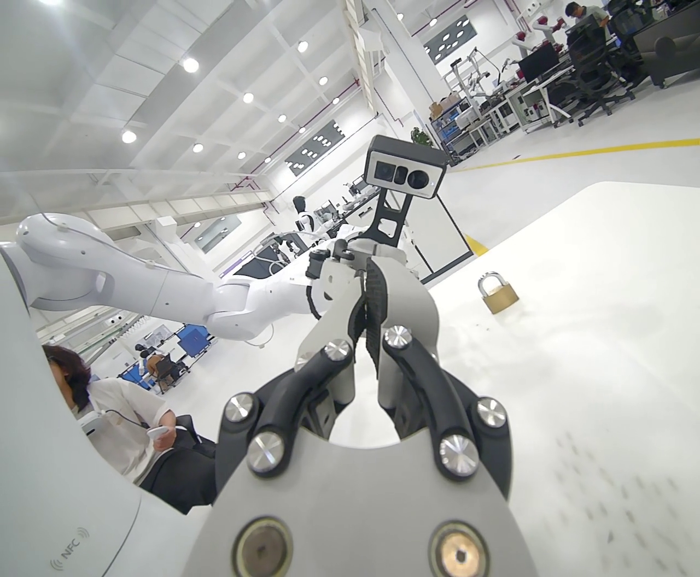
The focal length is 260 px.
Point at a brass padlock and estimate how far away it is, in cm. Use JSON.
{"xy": [504, 295], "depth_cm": 38.7}
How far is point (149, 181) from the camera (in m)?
4.491
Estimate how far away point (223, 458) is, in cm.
6.0
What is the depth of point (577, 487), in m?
0.171
